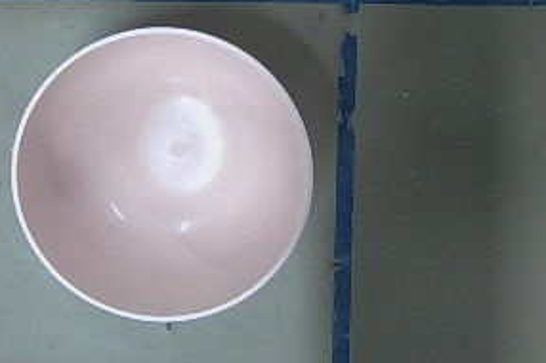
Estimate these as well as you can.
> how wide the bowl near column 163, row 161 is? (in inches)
5.9
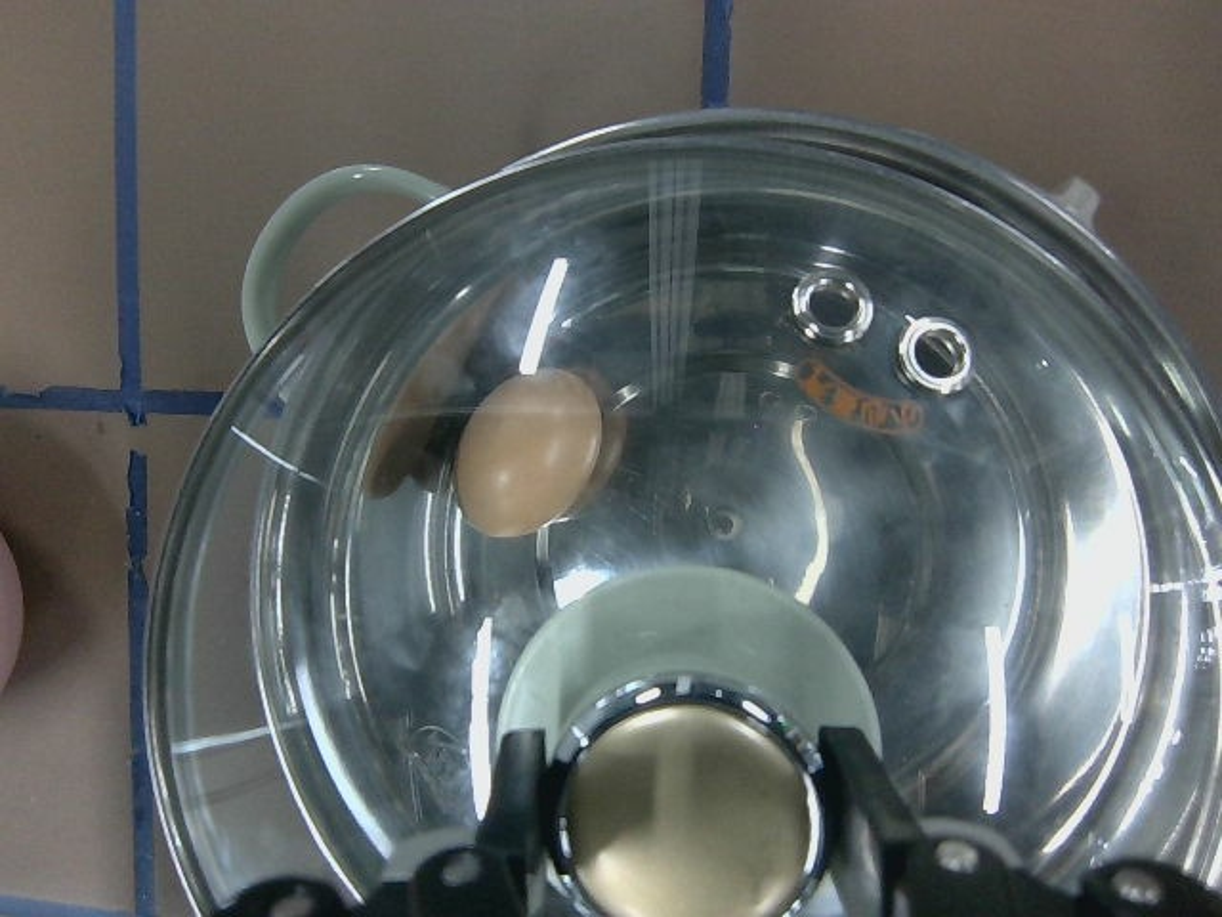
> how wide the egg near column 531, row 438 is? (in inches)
1.8
